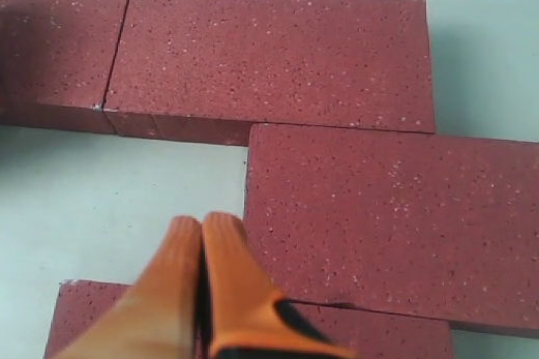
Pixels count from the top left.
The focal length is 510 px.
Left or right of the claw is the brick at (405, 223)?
Right.
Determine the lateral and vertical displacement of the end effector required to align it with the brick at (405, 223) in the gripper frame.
Right 127 mm, down 103 mm.
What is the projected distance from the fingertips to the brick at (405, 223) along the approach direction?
176 mm.
